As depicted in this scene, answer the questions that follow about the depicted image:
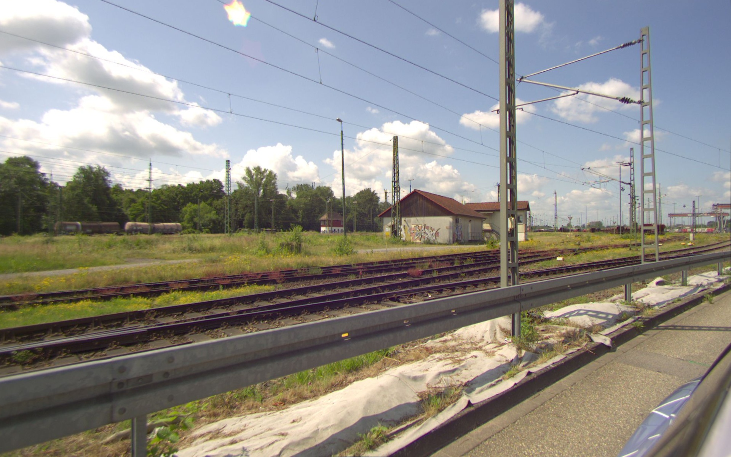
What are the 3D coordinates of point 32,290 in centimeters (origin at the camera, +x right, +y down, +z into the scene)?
(-960, 187, 1104)

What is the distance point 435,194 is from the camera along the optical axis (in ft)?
169

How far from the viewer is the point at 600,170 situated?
114ft

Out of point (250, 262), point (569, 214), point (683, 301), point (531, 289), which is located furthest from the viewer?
point (569, 214)

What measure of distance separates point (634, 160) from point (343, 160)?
1029 inches

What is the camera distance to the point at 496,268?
16.8 m

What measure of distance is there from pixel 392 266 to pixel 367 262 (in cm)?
254

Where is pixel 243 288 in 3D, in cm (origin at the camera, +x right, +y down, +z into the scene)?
(-342, 181, 1099)

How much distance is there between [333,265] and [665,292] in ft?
40.9

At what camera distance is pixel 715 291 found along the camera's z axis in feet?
25.8

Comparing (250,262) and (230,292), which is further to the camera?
(250,262)

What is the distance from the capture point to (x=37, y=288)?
35.7 ft

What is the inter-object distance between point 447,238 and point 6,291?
3942 centimetres

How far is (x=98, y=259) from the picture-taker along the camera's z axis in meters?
20.1

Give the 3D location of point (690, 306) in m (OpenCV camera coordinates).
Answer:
(6.23, 1.49, 7.12)

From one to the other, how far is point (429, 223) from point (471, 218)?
28.6 feet

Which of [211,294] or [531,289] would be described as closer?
[211,294]

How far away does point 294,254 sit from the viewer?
21.5m

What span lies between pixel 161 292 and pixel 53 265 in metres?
11.2

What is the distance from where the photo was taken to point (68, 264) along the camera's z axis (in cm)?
1820

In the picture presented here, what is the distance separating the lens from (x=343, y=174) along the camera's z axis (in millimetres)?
39190

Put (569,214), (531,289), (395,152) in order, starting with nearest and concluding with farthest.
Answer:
(531,289) → (395,152) → (569,214)
